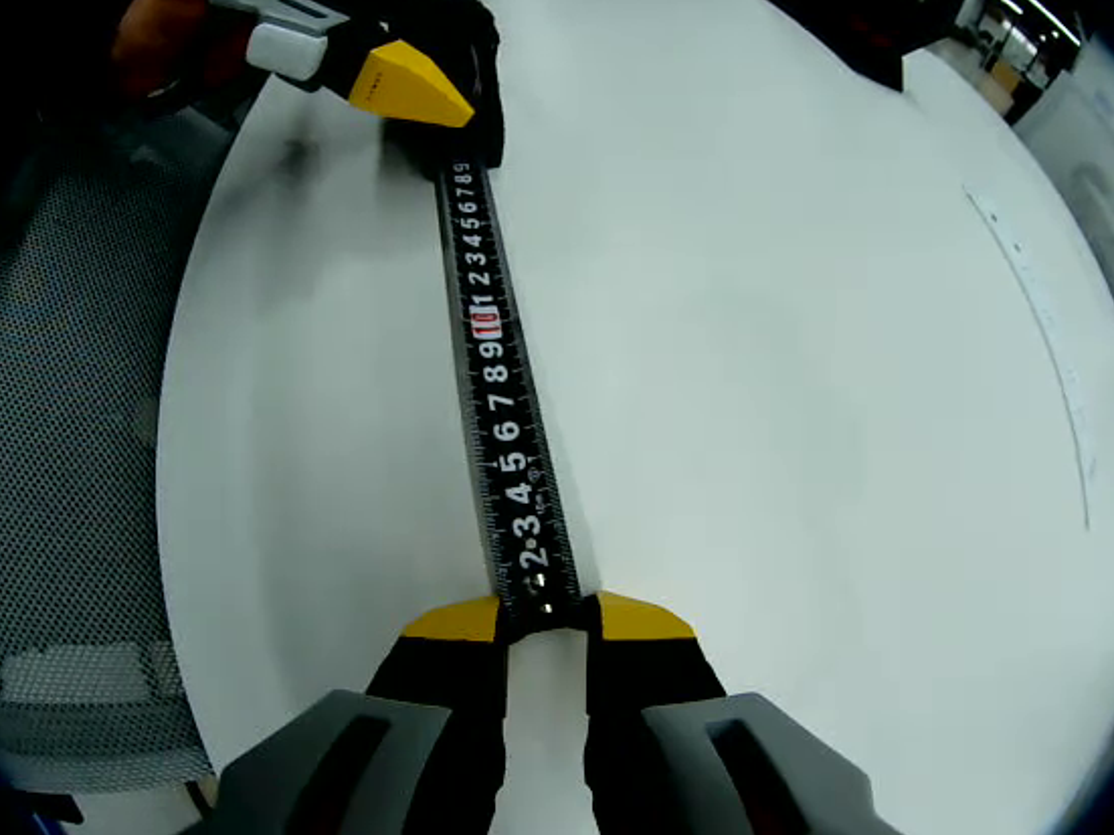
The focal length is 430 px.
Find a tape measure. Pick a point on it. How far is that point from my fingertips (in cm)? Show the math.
Where the fingertips would meet: at (561, 577), depth: about 12.5 cm
Tape measure: at (524, 524), depth: about 11.4 cm
Ahead = object depth - fingertip depth = 11.4 - 12.5 = -1.1 cm
Right of the fingertips: about -1.1 cm
Down from the fingertips: about -2.2 cm
Distance = sqrt(ahead^2 + right^2 + down^2) = sqrt((-1.1)^2 + (-1.1)^2 + (-2.2)^2) = 2.7 cm
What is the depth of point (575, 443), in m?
0.144
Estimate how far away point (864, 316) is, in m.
0.155
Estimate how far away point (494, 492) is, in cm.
11.8
